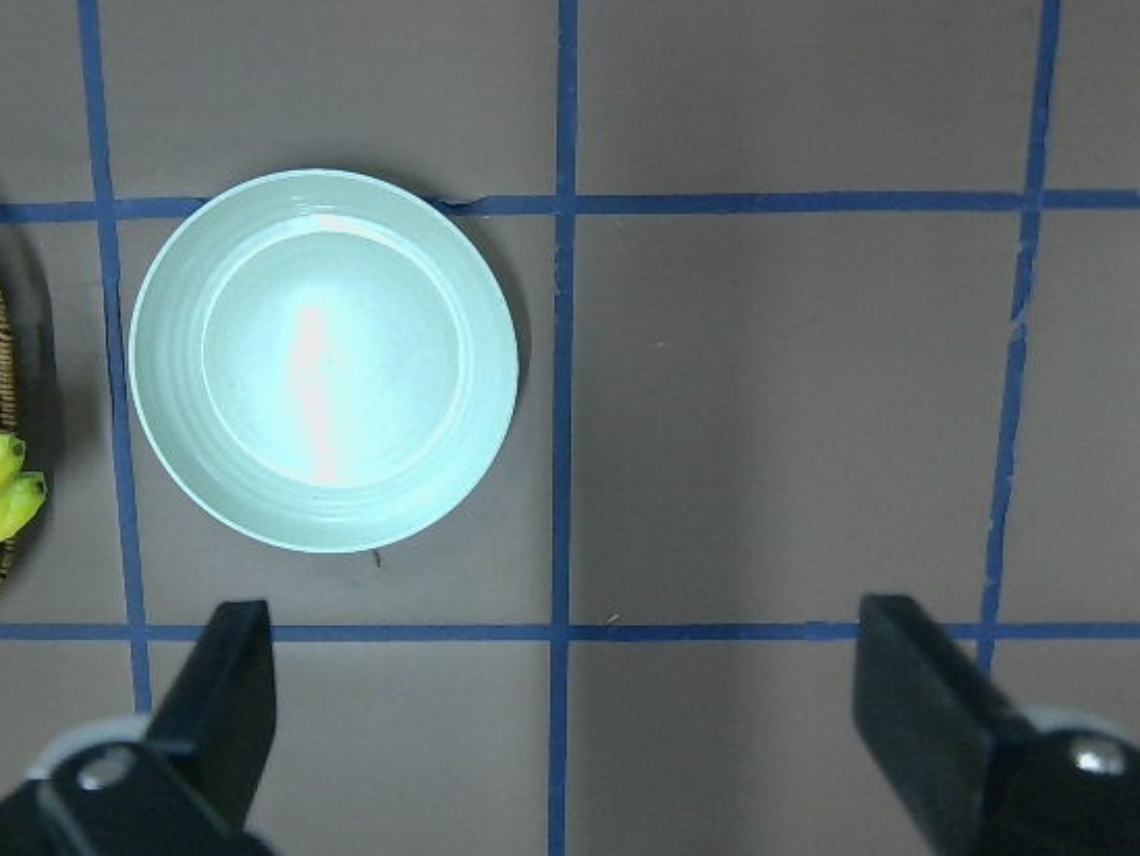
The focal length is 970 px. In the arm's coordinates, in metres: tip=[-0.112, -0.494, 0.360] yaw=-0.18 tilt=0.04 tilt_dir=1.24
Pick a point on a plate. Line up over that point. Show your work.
Plate: at (324, 343)
Going straight down, the gripper lands at: (526, 338)
Offset right in the image ≈ -0.106 m
Offset up in the image ≈ -0.001 m
Image right, in the arm's axes = (cos(yaw), sin(yaw)) = (cos(-0.18), sin(-0.18)) = (0.984, -0.179)
Image up, in the arm's axes = (-sin(yaw), cos(yaw)) = (0.179, 0.984)
Move = offset right · image right + offset up · image up = -0.106 · (0.984, -0.179) + (-0.001) · (0.179, 0.984) = (-0.104, 0.018) m
Target = tip + move = (-0.112, -0.494) + (-0.104, 0.018) = (-0.216, -0.476) m
Distance to move = √((-0.104)² + 0.018²) = 0.106 m
Already lined up (within 0.02 m)? 0.106 ≥ 0.02, so no
